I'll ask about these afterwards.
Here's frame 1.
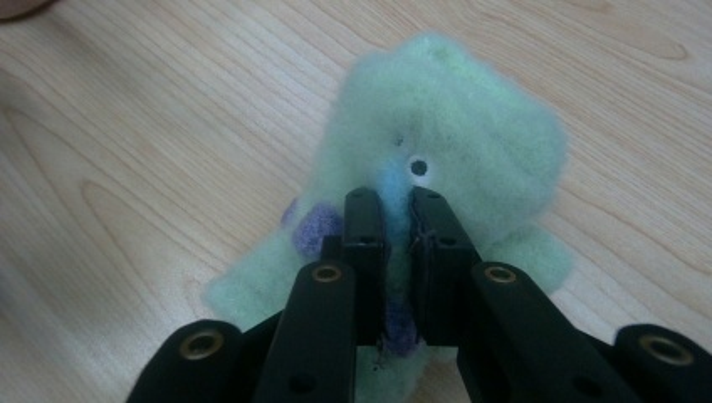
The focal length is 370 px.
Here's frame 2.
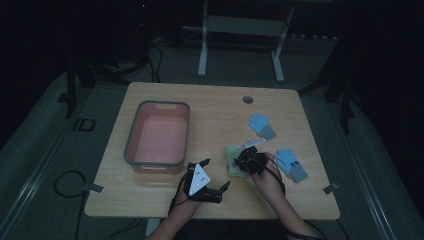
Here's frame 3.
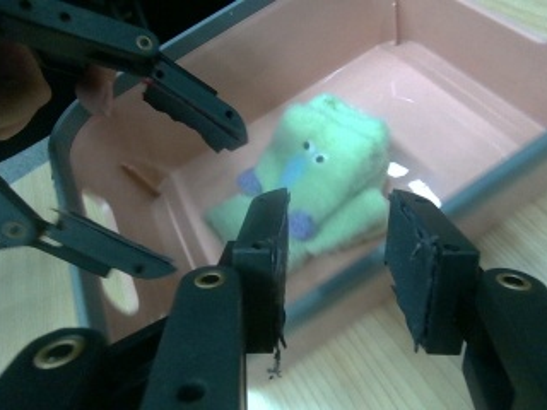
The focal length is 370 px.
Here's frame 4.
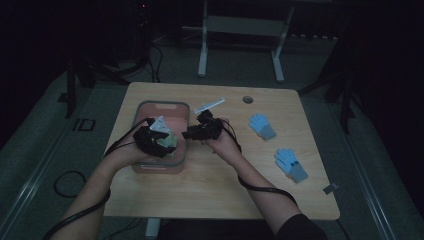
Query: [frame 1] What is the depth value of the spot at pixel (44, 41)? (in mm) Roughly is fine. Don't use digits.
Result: One hundred sixty-two millimetres.
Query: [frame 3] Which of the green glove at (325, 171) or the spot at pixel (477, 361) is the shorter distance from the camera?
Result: The spot at pixel (477, 361).
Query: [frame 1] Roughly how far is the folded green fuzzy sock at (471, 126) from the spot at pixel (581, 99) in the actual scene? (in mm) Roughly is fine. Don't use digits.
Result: One hundred thirteen millimetres.
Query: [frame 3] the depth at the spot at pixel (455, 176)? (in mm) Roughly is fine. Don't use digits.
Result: Two hundred twenty-three millimetres.
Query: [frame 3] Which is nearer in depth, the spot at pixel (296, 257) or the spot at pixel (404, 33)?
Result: The spot at pixel (296, 257).
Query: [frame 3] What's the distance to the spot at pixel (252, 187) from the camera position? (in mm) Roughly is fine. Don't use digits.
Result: Two hundred twenty millimetres.
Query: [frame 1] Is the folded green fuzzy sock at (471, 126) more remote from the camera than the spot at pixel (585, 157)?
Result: No.
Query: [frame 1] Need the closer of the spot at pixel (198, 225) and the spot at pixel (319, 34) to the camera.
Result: The spot at pixel (198, 225).
